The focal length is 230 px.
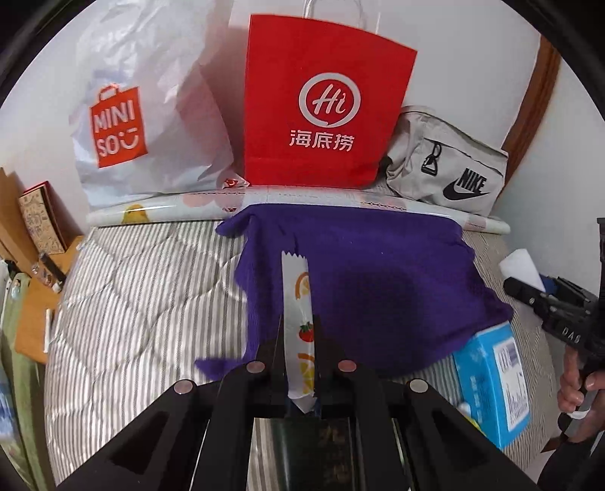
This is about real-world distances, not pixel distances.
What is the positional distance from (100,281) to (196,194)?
18.0 cm

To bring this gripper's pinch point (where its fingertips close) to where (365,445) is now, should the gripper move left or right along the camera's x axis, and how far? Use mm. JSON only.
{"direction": "right", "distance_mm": 16}

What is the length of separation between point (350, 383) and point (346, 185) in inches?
14.30

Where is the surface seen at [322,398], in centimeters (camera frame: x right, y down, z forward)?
(0.7, 4.2, 6.3)

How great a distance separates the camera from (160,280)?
0.243 m

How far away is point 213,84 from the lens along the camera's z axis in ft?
0.769

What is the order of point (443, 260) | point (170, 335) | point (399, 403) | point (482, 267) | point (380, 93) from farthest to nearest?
point (482, 267) → point (443, 260) → point (380, 93) → point (170, 335) → point (399, 403)

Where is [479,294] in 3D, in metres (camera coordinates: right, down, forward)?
(0.262, 0.046, 0.260)

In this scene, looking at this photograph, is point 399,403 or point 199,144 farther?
point 199,144

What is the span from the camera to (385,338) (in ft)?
0.771

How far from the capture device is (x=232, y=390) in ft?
0.203

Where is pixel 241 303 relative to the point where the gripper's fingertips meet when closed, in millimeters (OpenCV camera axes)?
(-62, 11, 116)

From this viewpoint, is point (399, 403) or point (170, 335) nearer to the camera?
point (399, 403)

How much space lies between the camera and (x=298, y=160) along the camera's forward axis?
1.095 feet

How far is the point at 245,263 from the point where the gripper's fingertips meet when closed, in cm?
12.5

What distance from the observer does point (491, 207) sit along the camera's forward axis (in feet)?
1.295

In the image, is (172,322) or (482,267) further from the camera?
(482,267)

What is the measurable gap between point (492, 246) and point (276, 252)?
1.628 ft

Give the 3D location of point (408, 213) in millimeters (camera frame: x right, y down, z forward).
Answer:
(169, -75, 327)

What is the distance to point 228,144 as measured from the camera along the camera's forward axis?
0.307 meters

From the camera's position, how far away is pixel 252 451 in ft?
0.513

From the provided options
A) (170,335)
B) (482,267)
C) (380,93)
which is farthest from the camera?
(482,267)

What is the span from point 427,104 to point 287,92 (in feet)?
1.109

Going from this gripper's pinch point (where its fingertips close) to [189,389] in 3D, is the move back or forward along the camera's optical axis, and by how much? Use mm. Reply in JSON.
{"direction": "back", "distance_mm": 72}

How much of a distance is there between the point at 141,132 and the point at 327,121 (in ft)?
0.796

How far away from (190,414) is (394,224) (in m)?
0.340

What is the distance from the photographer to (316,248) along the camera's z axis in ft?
0.973
